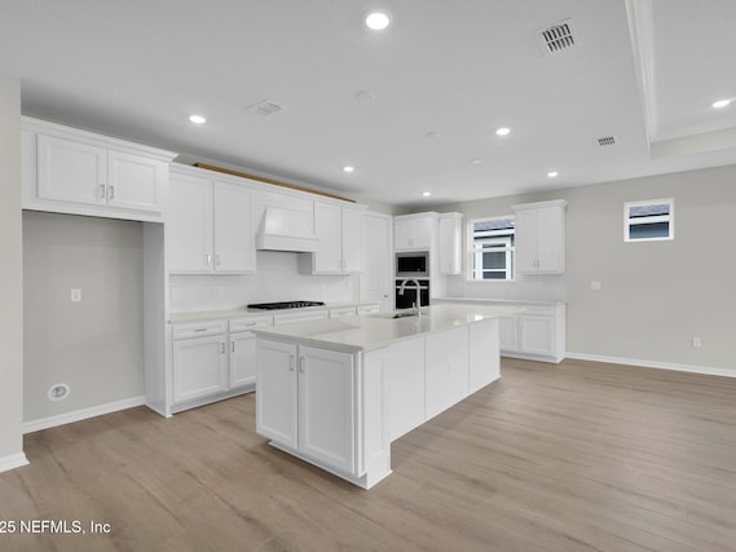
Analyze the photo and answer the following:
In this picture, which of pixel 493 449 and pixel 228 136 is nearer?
pixel 493 449

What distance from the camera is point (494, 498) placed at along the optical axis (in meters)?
2.12

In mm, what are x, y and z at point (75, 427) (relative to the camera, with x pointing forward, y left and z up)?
(3285, 2471, -1283)

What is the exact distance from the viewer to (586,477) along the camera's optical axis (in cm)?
230

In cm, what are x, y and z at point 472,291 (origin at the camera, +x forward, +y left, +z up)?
(672, -190, -28)

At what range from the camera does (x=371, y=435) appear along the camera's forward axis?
2.28 m

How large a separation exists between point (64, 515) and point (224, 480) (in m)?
0.80

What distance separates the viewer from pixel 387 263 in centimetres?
677

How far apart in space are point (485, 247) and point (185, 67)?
215 inches

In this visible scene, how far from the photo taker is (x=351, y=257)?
5.62 metres

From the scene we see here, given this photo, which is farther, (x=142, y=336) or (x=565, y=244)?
(x=565, y=244)

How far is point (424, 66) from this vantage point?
2.40m

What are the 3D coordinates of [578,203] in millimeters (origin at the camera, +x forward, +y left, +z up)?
(5621, -3222, 1105)

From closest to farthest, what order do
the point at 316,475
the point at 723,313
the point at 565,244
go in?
1. the point at 316,475
2. the point at 723,313
3. the point at 565,244

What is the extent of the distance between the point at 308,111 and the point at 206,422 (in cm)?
280

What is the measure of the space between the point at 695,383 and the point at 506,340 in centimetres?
224

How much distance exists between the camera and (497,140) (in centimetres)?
371

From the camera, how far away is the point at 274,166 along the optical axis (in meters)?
4.64

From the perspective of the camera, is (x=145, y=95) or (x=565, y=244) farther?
(x=565, y=244)

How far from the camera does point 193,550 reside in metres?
1.79

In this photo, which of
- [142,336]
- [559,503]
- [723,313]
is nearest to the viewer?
[559,503]

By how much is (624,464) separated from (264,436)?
253 cm

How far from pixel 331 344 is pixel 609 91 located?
2680 millimetres
